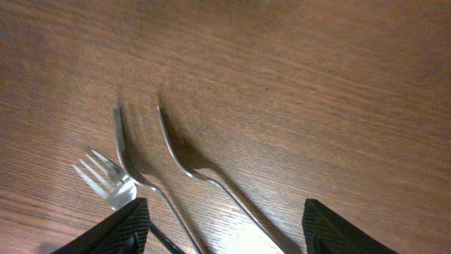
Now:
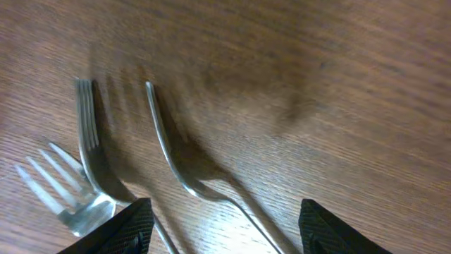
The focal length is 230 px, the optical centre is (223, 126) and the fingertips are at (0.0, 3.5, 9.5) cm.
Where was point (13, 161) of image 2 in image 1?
[67, 163]
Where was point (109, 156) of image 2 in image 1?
[131, 156]
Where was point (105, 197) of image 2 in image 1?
[130, 184]
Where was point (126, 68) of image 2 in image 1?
[142, 98]
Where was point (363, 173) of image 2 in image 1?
[303, 158]
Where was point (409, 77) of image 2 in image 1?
[323, 94]
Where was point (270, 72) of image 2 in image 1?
[235, 95]
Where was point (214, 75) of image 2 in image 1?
[199, 99]
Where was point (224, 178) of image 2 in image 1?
[210, 167]
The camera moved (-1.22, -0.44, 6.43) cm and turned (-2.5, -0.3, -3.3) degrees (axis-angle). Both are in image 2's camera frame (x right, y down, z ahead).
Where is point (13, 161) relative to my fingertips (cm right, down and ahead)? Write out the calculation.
In image 1: (67, 163)
Lens distortion: small
Corrected for the turn = (67, 163) rotated by (2.5, 0.3, 3.3) degrees = (68, 144)
Parallax in x = 68 − 13 = 55 px
Pixels from centre = 68 − 223 = -155 px
Depth = (focal length × move right − pixels from centre × move ahead) / parallax = (230 × (-1.22) − (-155) × 6.43) / 55 = (-280.6 − (-996.65)) / 55 = 716.05 / 55 = 13.0 cm
Right of the camera ≈ -12.1 cm
Down from the camera ≈ 2.0 cm
From the fingertips = (right, down, depth) − fingertips = (-12.1, 2.0, 13.0) − (0.0, 3.5, 9.5) = (-12.1, -1.5, 3.5) cm
Is that point where the fingertips would close? no
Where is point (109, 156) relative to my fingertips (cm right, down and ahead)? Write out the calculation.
In image 1: (131, 156)
Lens distortion: small
Corrected for the turn = (131, 156) rotated by (2.5, 0.3, 3.3) degrees = (132, 141)
Parallax in x = 132 − 109 = 23 px
Pixels from centre = 132 − 223 = -91 px
Depth = (focal length × move right − pixels from centre × move ahead) / parallax = (230 × (-1.22) − (-91) × 6.43) / 23 = (-280.6 − (-585.13)) / 23 = 304.53 / 23 = 13.2 cm
Right of the camera = (x − centre x) × depth / focal length = (109 − 223) × 13.2 / 230 = -6.5 cm
Down from the camera = (y − centre y) × depth / focal length = (156 − 126) × 13.2 / 230 = 1.7 cm
From the fingertips = (right, down, depth) − fingertips = (-6.5, 1.7, 13.2) − (0.0, 3.5, 9.5) = (-6.5, -1.8, 3.7) cm
Is that point where the fingertips would close? no
